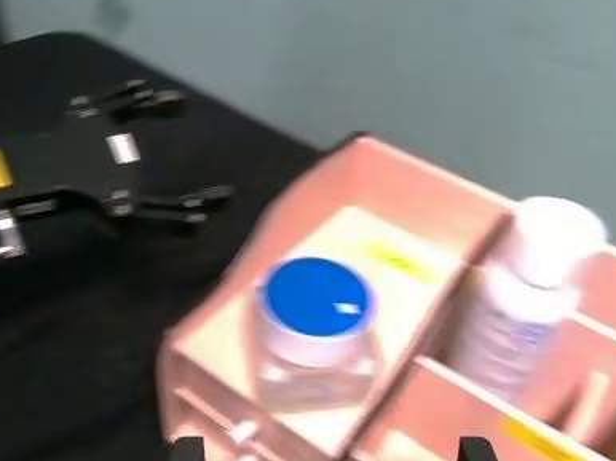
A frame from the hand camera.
the blue lid z-depth = 28 cm
the white cap depth = 26 cm
depth at the point at <559, 147> = 51 cm
